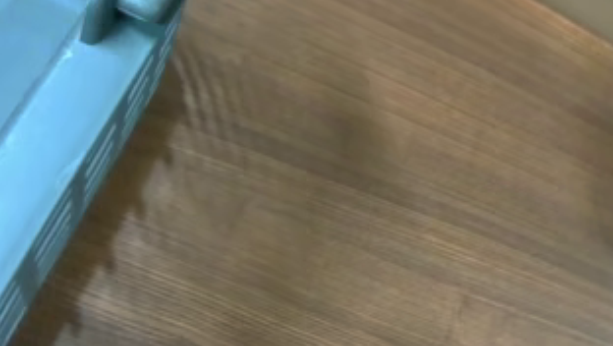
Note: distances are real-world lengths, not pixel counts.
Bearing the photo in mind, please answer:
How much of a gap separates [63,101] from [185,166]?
0.943 ft

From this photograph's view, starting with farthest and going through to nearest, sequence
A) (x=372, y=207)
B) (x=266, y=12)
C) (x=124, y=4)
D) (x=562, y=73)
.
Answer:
(x=562, y=73) → (x=266, y=12) → (x=372, y=207) → (x=124, y=4)

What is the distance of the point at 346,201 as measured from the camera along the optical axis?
0.45 metres

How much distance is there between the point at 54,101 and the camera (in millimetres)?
147

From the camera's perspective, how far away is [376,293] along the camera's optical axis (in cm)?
43.3

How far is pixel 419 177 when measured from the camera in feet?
1.53

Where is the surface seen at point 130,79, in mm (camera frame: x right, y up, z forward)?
(-38, 21, 153)

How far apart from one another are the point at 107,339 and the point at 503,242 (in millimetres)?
271

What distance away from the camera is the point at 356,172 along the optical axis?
45.7 centimetres

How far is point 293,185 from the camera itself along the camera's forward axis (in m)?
0.44

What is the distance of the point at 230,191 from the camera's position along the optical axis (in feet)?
1.42

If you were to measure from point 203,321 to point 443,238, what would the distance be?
0.17 m

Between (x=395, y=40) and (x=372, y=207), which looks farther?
(x=395, y=40)

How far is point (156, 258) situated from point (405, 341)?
0.550 feet

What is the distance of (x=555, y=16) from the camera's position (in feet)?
1.79

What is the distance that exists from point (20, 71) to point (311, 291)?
0.22m

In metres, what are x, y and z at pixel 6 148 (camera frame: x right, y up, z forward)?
(-0.059, 0.005, 0.141)

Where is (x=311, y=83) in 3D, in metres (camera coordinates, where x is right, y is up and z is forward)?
(0.006, 0.065, 0.471)

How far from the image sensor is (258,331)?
41.0 cm

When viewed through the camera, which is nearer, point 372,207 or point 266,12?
point 372,207

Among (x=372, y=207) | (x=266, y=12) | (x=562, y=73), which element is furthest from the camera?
(x=562, y=73)

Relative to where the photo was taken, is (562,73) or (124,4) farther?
(562,73)

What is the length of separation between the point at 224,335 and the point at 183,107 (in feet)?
0.49
